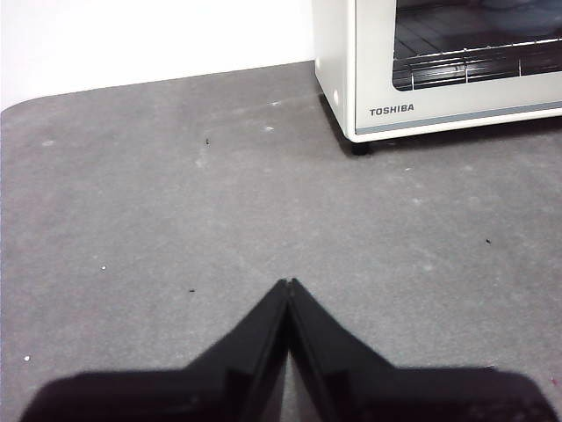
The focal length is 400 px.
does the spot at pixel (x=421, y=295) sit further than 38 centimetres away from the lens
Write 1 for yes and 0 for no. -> 0
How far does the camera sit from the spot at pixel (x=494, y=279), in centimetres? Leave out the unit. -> 26.5
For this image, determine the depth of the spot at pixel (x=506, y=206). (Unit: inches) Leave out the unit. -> 12.8
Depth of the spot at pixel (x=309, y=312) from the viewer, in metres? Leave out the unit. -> 0.104
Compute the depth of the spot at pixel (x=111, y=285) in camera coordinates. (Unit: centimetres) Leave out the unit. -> 29.3
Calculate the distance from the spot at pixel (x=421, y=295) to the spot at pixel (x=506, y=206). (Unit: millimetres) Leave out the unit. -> 128
